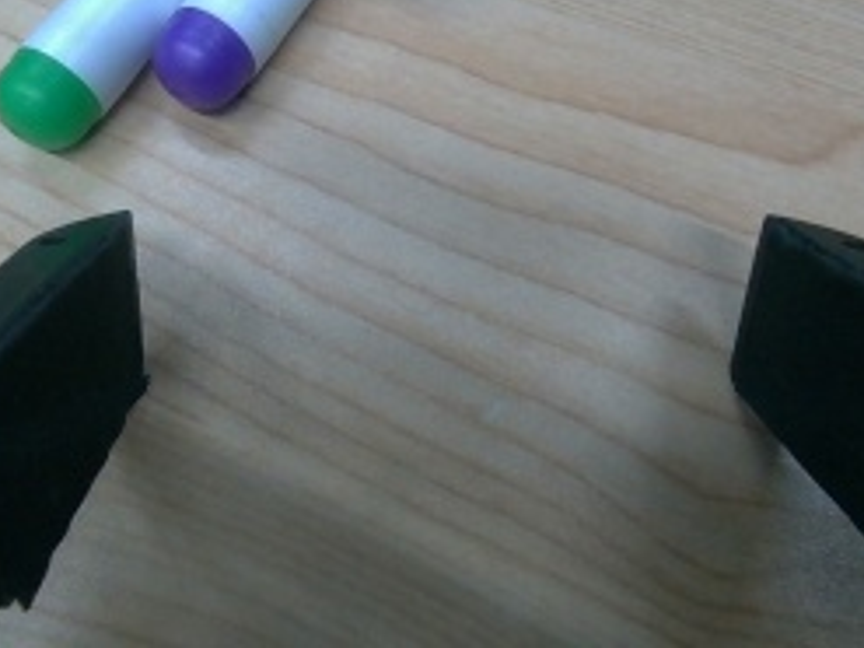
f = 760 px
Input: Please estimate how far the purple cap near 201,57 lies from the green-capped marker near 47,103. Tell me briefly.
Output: Close to 2 centimeters.
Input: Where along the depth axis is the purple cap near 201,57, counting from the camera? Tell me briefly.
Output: That's 11 centimeters.
